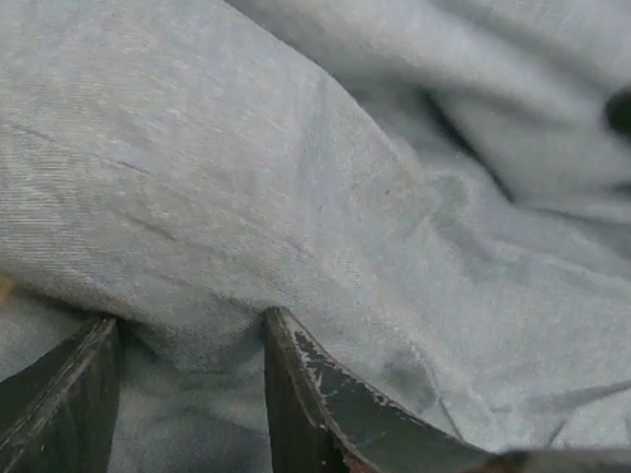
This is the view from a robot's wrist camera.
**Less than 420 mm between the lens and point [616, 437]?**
yep

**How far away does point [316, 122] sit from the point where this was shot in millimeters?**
167 mm

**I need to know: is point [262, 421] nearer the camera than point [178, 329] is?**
nope

